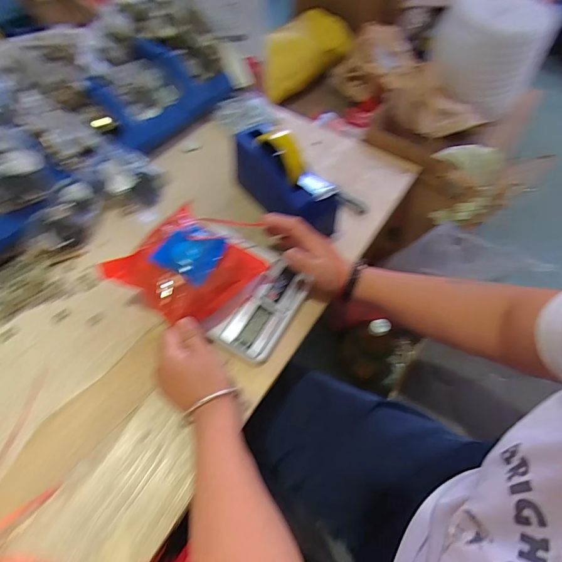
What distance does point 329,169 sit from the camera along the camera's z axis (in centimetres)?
67.3

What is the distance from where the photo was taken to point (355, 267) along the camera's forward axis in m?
0.48

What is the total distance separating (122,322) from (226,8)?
67.1 cm

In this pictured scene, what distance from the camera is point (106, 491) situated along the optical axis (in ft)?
1.22

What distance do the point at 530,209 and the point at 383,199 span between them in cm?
114.1

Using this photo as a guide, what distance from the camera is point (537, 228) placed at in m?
1.44

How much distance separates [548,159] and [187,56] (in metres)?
0.76

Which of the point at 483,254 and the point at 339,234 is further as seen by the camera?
the point at 483,254

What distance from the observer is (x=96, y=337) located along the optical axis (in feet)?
1.53

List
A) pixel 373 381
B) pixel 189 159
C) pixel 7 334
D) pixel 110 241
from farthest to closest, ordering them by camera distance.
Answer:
pixel 373 381
pixel 189 159
pixel 110 241
pixel 7 334

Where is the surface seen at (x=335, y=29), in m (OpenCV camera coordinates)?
(0.207, -0.951, 1.348)

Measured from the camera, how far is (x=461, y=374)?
659 millimetres

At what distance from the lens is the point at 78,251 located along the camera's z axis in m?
0.54

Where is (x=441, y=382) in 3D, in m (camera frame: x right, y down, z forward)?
(0.299, 0.188, 0.663)

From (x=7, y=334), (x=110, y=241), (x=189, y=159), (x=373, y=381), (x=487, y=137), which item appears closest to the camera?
(x=7, y=334)

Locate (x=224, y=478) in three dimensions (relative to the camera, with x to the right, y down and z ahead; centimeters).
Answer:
(-4.9, 17.2, 30.9)

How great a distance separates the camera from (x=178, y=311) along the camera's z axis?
1.348 ft

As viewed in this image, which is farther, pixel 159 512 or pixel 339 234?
pixel 339 234

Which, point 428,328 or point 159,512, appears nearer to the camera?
point 159,512

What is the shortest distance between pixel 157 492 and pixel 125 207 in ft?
1.35

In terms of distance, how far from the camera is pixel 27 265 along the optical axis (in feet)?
1.70

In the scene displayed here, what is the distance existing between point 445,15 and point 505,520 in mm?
1622

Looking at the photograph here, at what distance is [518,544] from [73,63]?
2.565ft
